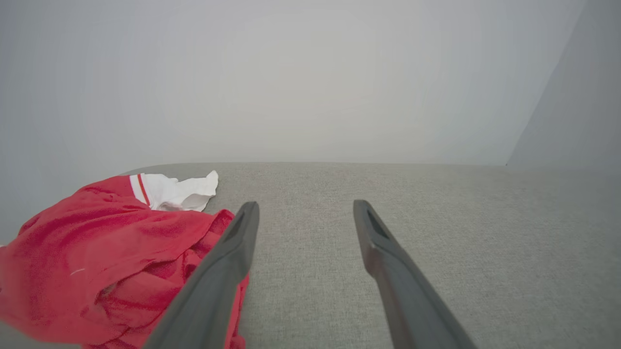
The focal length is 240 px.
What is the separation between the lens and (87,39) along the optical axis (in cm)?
45.6

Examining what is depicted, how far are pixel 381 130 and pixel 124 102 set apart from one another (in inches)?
24.05

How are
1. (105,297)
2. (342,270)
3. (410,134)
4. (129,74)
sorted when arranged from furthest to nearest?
(410,134) → (129,74) → (342,270) → (105,297)

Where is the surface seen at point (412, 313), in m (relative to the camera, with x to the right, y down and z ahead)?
(0.025, 0.036, 0.057)

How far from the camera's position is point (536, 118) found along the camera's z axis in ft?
2.17

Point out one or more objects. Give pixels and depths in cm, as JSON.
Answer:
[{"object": "shirt", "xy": [96, 252], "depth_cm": 16.1}]

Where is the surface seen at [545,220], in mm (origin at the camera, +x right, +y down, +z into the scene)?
(310, 71, 298)

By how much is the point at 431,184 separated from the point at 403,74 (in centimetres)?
31.7

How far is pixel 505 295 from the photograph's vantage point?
21.2 cm

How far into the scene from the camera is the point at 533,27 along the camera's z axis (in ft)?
1.79

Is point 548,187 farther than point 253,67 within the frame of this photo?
No

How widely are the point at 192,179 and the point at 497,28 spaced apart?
73.3 cm

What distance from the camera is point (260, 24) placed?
485 mm

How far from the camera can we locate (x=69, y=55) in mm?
464

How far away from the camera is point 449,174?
401mm

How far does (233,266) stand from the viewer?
2.93 inches

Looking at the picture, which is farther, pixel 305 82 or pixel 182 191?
pixel 305 82

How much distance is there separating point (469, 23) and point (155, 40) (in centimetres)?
68.5
